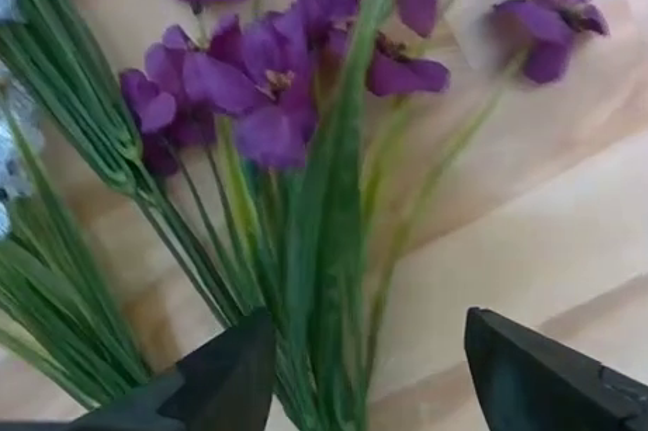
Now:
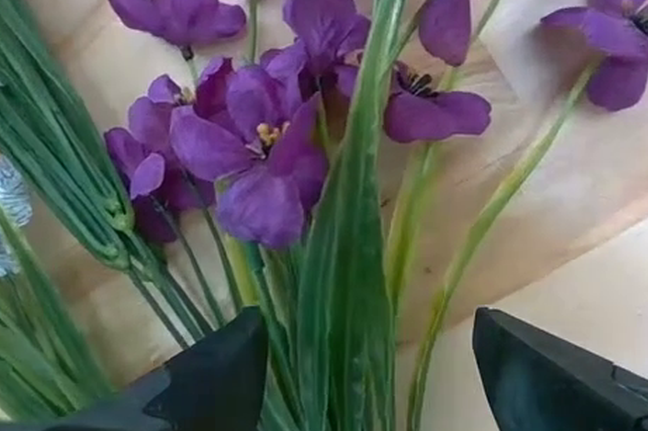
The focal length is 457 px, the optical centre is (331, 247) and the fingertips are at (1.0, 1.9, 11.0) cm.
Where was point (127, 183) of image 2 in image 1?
[137, 119]
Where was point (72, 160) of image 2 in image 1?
[87, 92]
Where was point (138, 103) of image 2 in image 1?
[153, 48]
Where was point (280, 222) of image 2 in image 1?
[283, 150]
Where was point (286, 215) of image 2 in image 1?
[289, 144]
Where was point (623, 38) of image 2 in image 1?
[552, 27]
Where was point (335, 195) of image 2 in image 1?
[325, 139]
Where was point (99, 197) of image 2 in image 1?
[111, 127]
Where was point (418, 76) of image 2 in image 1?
[394, 44]
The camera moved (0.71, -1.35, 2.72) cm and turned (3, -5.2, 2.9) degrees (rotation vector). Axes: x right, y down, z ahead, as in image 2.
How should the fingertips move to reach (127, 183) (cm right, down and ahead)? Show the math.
Match in image 1: (137, 119)
Lens distortion: small
Corrected for the turn = (137, 119) rotated by (-3, 5.2, -2.9) degrees = (181, 157)
Disparity in x = 181 - 127 = 54 px
Pixels from centre = 181 - 331 = -150 px
Depth = (focal length · move right - pixels from centre · move ahead) / disparity = (457 · 0.71 - (-150) · 2.72) / 54 = (324.47 - (-408)) / 54 = 732.47 / 54 = 13.6 cm
Right of the camera = (x - centre x) · depth / focal length = (127 - 331) · 13.6 / 457 = -6.1 cm
Down from the camera = (y - centre y) · depth / focal length = (183 - 247) · 13.6 / 457 = -1.9 cm
From the fingertips = (right, down, depth) - fingertips = (-6.1, -1.9, 13.6) - (1.0, 1.9, 11.0) = (-7.1, -3.8, 2.6) cm
Between the fingers? no
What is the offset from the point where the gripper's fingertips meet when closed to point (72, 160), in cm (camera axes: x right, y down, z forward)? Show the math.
Match in image 1: (87, 92)
Lens distortion: small
Corrected for the turn = (87, 92) rotated by (-3, 5.2, -2.9) degrees = (135, 135)
Disparity in x = 135 - 72 = 63 px
Pixels from centre = 135 - 331 = -196 px
Depth = (focal length · move right - pixels from centre · move ahead) / disparity = (457 · 0.71 - (-196) · 2.72) / 63 = (324.47 - (-533.12)) / 63 = 857.59 / 63 = 13.6 cm
Right of the camera = (x - centre x) · depth / focal length = (72 - 331) · 13.6 / 457 = -7.7 cm
Down from the camera = (y - centre y) · depth / focal length = (160 - 247) · 13.6 / 457 = -2.6 cm
From the fingertips = (right, down, depth) - fingertips = (-7.7, -2.6, 13.6) - (1.0, 1.9, 11.0) = (-8.7, -4.5, 2.6) cm
Between the fingers? no
